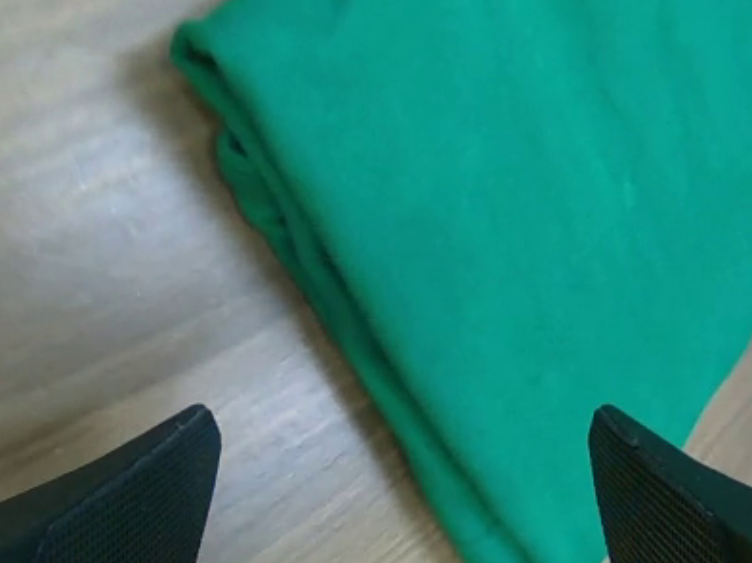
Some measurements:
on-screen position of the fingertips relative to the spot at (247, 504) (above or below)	above
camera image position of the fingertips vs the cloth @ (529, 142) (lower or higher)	lower
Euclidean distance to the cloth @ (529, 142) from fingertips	116 millimetres
